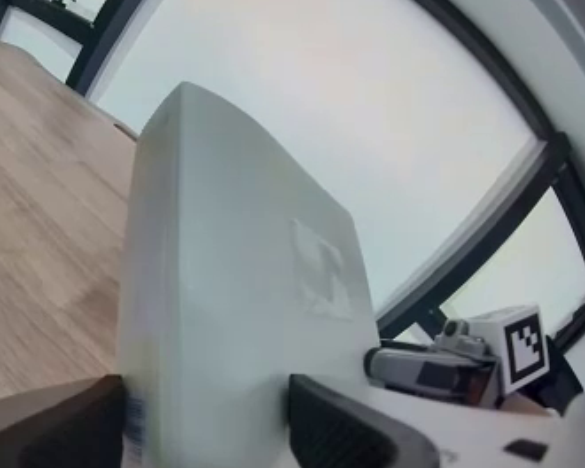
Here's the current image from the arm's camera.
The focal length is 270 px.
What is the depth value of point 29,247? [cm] 17.8 cm.
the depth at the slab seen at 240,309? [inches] 3.7 in.
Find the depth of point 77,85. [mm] 818 mm.
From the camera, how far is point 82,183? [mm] 315 mm.
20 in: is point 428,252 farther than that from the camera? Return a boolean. True
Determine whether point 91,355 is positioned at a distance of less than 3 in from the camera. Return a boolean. False
